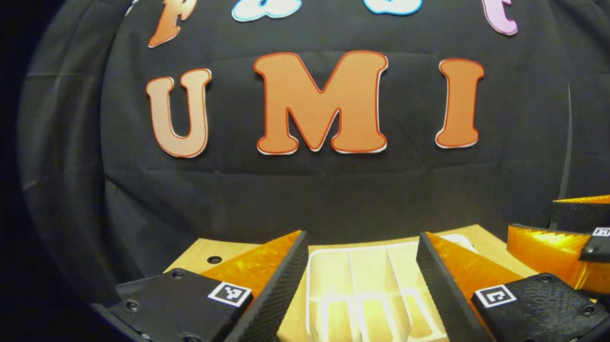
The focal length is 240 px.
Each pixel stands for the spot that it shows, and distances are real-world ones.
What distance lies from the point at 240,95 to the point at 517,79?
3.084ft

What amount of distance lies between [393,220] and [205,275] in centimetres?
73.1

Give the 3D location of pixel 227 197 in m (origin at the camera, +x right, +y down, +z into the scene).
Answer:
(-0.273, 0.108, 0.772)

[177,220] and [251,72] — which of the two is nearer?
[251,72]

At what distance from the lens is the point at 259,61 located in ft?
1.94

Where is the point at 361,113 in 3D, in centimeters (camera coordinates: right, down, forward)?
(15.3, -17.8, 60.3)

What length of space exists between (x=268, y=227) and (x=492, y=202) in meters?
0.83

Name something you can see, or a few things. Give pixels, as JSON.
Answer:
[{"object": "white tray", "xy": [313, 304]}]

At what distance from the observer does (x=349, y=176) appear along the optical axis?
2.231ft

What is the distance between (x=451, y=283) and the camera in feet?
0.26

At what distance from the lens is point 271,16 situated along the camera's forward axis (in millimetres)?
551

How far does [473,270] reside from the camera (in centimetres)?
8.3

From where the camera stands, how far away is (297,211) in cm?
75.4

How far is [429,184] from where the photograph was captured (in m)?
0.66

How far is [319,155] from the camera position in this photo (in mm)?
667

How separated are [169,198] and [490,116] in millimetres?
1220

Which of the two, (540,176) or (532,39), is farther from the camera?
(540,176)
